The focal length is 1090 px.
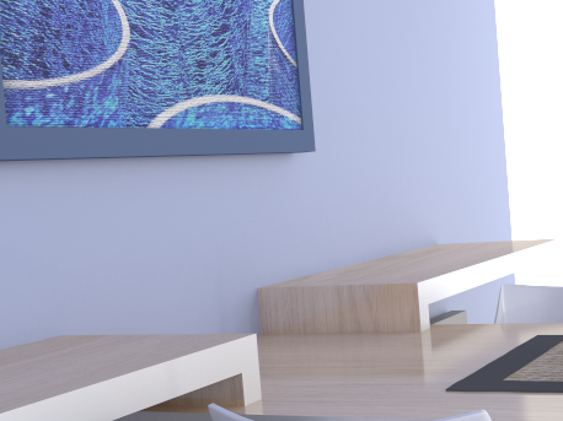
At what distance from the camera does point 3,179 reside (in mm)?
2124

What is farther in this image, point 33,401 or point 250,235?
point 250,235

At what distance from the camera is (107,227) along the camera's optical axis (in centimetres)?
238

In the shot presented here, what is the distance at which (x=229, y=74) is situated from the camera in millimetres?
2710

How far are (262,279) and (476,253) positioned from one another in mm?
843

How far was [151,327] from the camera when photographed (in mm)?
2496

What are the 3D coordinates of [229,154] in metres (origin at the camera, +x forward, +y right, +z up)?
(2.71, -0.13, 0.14)

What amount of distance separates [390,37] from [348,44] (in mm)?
338

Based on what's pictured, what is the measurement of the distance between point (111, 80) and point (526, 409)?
1121 mm

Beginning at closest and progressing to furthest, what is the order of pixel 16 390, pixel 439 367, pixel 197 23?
pixel 16 390, pixel 439 367, pixel 197 23

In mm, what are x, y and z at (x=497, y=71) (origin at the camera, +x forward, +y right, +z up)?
(4735, 947, 610)

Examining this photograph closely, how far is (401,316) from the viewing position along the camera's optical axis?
2694 millimetres

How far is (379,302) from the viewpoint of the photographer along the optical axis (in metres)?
2.72

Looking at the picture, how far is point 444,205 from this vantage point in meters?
4.10

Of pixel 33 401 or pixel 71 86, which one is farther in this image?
pixel 71 86

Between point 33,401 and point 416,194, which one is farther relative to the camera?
point 416,194

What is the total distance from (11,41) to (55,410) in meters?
0.82

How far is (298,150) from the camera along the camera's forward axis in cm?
299

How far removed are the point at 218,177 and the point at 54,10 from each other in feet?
2.38

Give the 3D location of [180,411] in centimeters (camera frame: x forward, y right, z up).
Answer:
(196, -18, -36)

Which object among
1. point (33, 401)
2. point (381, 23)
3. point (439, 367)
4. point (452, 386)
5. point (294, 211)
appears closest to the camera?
point (33, 401)

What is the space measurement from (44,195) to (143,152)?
0.26m

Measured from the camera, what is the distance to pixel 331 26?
3363mm
